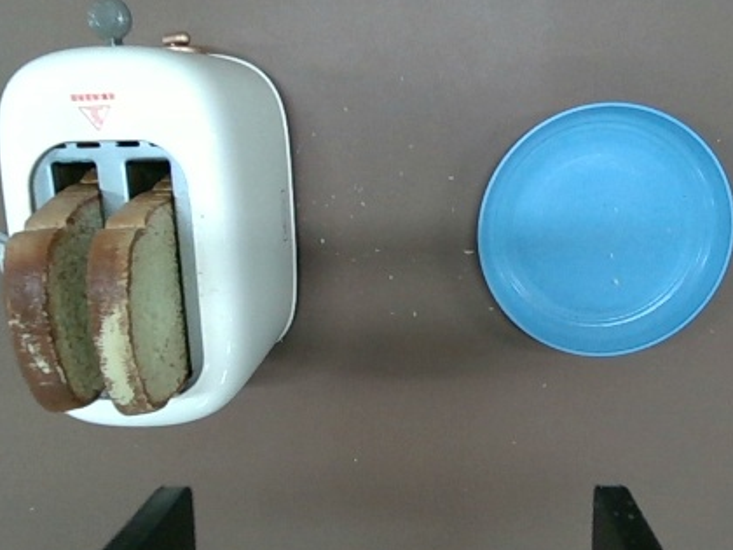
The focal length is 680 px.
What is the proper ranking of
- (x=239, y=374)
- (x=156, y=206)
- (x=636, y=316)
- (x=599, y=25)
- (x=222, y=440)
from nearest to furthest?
(x=156, y=206) → (x=239, y=374) → (x=599, y=25) → (x=636, y=316) → (x=222, y=440)

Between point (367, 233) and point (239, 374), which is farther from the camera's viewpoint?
point (367, 233)

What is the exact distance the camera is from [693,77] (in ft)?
1.607

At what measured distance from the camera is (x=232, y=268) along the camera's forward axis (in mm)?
400

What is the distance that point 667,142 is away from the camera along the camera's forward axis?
0.491m

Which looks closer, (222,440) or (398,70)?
(398,70)

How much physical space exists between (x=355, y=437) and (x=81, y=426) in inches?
9.26

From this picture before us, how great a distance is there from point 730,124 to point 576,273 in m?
0.167

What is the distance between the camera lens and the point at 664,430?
563mm

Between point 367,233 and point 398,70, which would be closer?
point 398,70

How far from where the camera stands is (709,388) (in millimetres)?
551

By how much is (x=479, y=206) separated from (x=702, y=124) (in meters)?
0.186

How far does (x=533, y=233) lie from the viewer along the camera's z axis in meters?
0.525

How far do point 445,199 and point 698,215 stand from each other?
0.200 metres

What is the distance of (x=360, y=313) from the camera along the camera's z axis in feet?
1.846

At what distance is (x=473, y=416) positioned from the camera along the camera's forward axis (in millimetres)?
576

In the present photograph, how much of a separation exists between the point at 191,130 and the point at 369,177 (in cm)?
18.5

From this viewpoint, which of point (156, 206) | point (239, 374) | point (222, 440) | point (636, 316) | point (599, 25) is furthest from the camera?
point (222, 440)

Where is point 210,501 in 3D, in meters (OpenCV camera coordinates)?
(-0.136, 0.199, 0.621)

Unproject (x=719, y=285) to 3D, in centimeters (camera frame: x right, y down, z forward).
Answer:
(29.0, 0.9, 52.8)

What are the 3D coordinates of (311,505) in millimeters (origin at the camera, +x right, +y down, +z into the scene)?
(-47, 202, 612)

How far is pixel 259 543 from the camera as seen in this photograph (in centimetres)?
62.7

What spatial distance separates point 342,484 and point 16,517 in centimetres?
29.2
